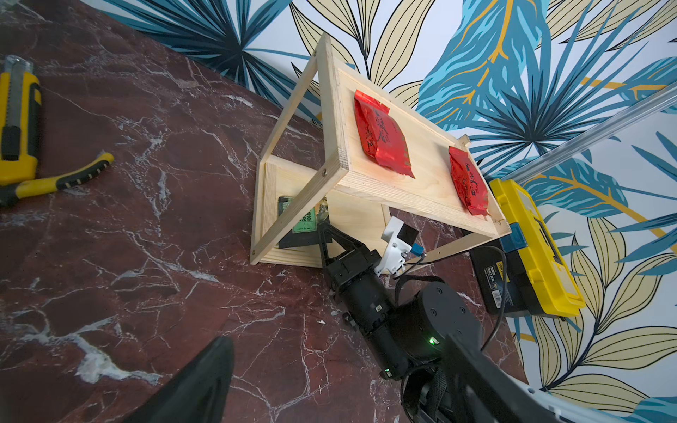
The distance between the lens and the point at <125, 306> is 24.9 centimeters.
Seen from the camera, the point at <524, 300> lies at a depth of 58.7 centimeters.
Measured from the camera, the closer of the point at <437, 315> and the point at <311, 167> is the point at <437, 315>.
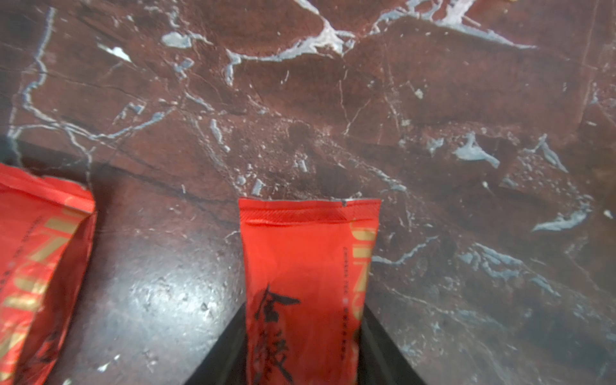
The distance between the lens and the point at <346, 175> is 10.7 centimeters.
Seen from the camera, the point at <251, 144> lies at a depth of 10.4 centimeters.
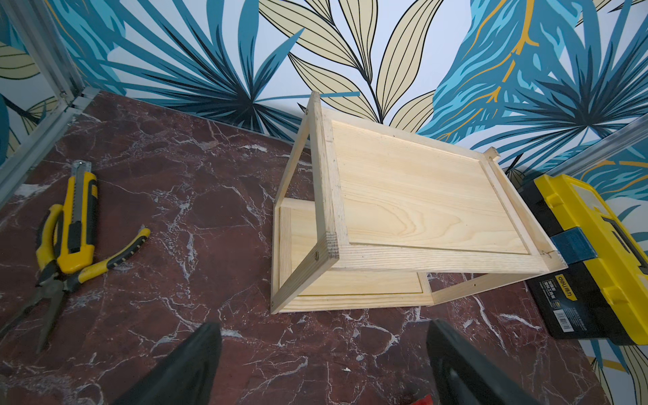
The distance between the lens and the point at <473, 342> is 44.5 centimeters.
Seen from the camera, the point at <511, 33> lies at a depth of 39.9 centimeters.
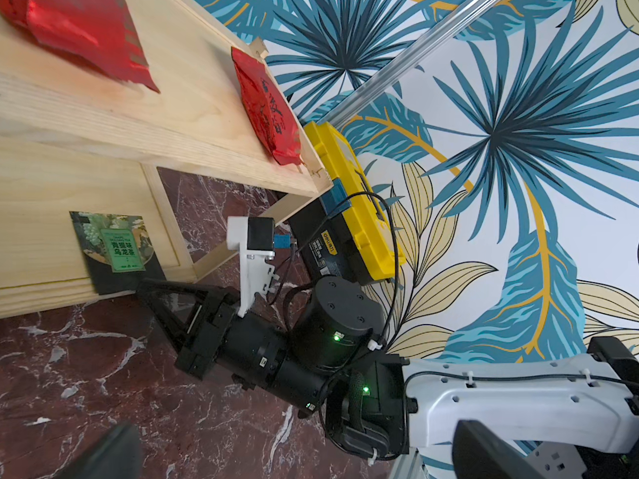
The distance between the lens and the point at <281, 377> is 29.8 centimeters.
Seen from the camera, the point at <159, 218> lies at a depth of 40.7 centimeters.
